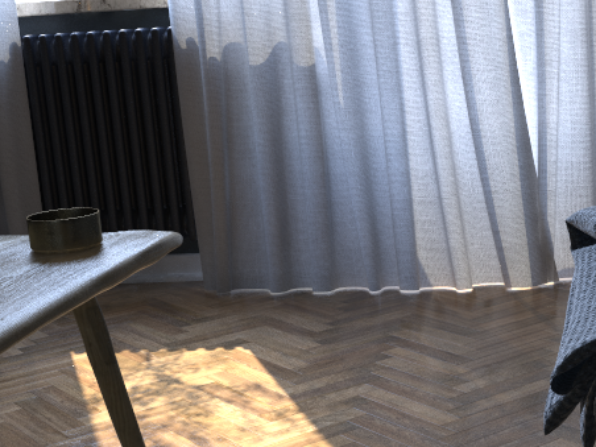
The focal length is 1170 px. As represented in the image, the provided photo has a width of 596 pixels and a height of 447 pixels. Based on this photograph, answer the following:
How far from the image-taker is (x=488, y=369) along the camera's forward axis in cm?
244

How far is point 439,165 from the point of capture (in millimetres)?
3076

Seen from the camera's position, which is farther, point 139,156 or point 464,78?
point 139,156

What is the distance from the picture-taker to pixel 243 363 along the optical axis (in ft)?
8.70

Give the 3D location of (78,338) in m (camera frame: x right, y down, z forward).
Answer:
(-0.55, 0.29, 3.00)

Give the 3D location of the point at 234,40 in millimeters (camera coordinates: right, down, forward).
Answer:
(-169, -495, 3228)

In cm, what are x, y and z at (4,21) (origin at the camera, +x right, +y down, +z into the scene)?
(-80, -55, 335)

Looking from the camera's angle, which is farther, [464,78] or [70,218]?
[464,78]

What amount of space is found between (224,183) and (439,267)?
634 mm

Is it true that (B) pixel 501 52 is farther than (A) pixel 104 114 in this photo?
No

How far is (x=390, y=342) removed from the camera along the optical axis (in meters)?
2.71

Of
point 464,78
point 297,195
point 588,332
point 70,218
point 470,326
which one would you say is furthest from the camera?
point 297,195

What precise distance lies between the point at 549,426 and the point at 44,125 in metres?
2.30

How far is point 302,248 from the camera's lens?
3.28 meters

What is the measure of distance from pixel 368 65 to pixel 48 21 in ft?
3.25

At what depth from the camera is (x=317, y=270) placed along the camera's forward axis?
10.6ft

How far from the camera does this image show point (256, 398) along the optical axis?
2394 millimetres

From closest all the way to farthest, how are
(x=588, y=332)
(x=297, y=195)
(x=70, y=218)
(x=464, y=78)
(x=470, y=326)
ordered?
(x=70, y=218) < (x=588, y=332) < (x=470, y=326) < (x=464, y=78) < (x=297, y=195)

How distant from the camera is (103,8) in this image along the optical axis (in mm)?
3414

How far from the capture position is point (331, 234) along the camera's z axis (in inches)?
127

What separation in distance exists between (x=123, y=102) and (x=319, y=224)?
67 centimetres

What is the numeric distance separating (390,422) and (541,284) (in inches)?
41.9

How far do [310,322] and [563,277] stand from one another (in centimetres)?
73
